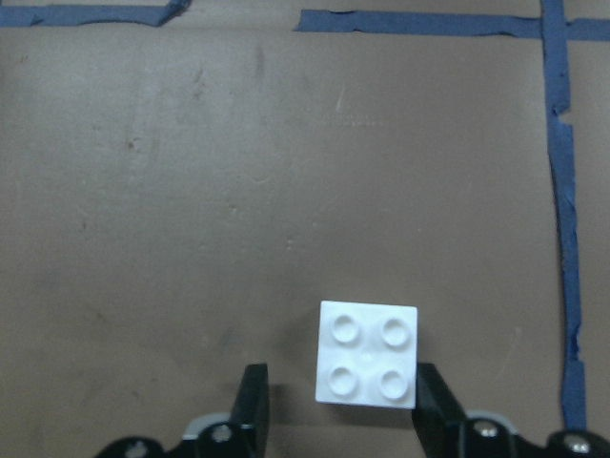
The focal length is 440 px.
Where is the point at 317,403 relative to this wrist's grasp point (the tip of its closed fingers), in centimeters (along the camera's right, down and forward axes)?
(-0.8, 0.5, -0.1)

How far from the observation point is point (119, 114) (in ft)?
0.59

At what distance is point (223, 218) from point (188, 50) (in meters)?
0.07

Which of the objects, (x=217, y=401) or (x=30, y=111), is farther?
(x=30, y=111)

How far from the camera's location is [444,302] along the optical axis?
0.16 metres

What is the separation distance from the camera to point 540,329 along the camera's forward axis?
6.35 inches

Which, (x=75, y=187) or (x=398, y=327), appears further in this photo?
(x=75, y=187)

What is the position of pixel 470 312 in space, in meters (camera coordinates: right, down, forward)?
(0.060, 0.031, 0.163)

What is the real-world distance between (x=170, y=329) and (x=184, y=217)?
43 millimetres

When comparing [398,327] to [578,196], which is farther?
[578,196]

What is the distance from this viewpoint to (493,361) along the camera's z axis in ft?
0.52

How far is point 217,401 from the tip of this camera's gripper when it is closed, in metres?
0.04

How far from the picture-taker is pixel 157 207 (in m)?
0.17

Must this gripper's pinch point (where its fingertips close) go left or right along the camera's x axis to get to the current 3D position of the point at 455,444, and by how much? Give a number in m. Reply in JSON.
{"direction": "right", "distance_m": 0.025}

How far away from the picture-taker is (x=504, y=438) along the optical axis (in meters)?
0.11

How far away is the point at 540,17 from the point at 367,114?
0.08 meters

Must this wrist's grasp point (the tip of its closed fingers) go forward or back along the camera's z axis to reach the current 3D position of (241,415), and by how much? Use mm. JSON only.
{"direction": "back", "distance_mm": 39}

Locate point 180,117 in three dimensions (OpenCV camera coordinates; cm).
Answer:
(-5.1, -4.5, 18.0)

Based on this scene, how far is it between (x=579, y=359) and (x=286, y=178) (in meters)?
0.13

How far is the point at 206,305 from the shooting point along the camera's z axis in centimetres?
16.7

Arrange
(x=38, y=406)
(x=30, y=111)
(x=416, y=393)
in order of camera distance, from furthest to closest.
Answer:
(x=30, y=111), (x=38, y=406), (x=416, y=393)

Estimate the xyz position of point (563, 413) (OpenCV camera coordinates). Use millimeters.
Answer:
(91, 65, 156)

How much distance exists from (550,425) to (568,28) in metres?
0.16

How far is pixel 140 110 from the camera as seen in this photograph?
18.1cm

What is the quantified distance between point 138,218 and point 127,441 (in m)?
0.09

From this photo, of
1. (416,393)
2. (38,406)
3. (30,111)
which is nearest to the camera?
(416,393)

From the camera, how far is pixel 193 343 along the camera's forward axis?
0.16 metres
